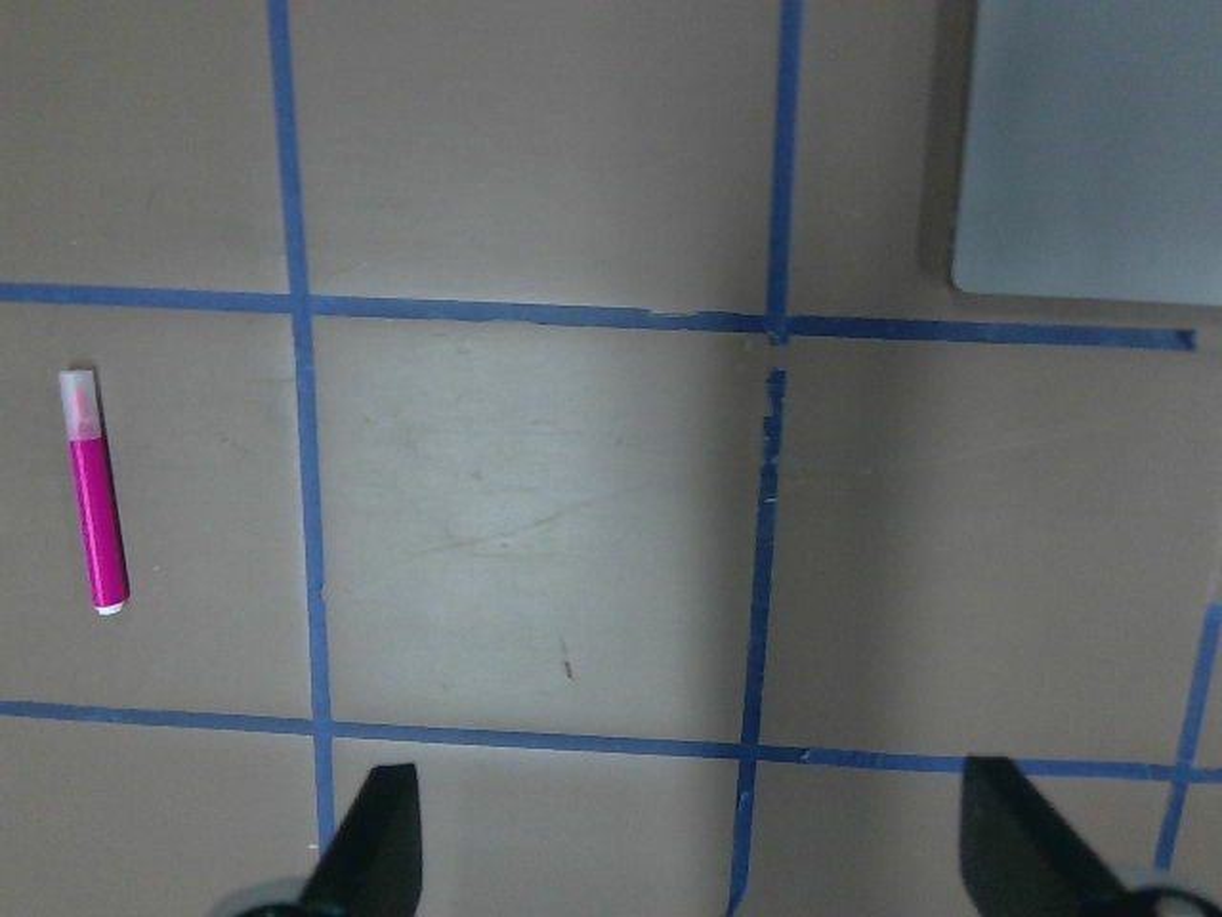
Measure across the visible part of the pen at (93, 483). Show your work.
Physical size: about 13.1 cm
Edges: (76, 367), (113, 614)
Apparent size = sqrt((113 - 76)^2 + (614 - 367)^2) = 250 px
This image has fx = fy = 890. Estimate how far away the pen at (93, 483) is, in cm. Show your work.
Distance from the camera = focal length * physical size / apparent size = 890 * 13.1 / 250 = 46.6 cm
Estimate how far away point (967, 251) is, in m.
0.413
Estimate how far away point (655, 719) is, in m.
0.492
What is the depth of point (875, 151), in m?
0.402
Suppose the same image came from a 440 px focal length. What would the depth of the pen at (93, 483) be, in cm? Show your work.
Distance from the camera = focal length * physical size / apparent size = 440 * 13.1 / 250 = 23.1 cm
